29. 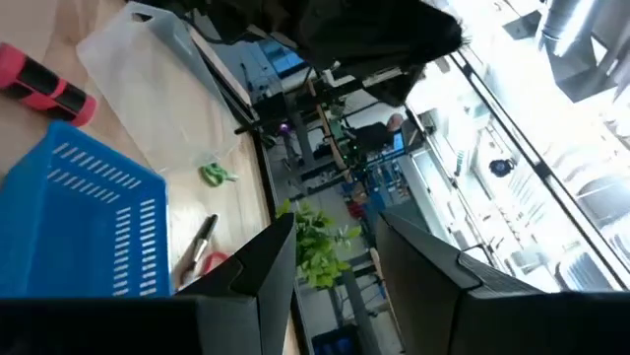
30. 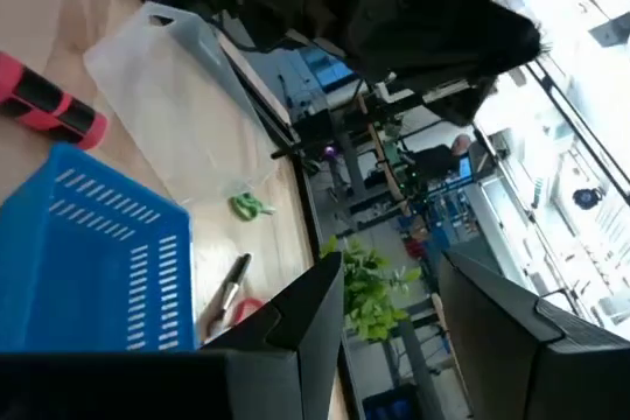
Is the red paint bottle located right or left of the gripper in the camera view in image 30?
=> left
